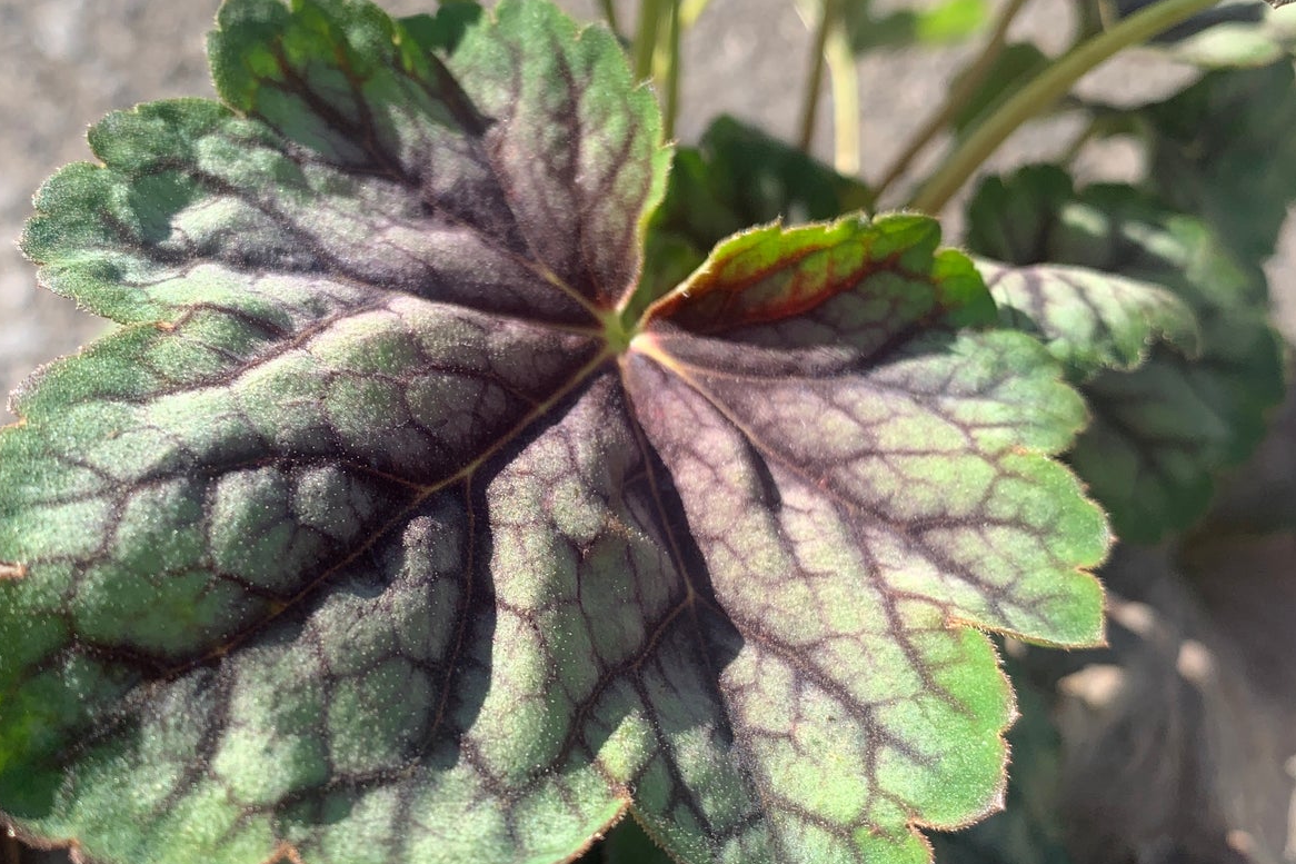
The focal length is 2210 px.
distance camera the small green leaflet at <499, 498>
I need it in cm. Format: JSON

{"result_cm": 16.2}

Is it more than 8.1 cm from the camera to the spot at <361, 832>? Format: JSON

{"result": true}

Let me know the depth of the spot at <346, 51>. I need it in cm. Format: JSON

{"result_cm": 17.6}

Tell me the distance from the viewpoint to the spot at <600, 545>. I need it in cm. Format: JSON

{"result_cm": 16.3}

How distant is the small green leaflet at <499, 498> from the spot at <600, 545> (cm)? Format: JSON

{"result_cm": 0.8}

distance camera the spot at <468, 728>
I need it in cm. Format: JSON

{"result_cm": 15.3}

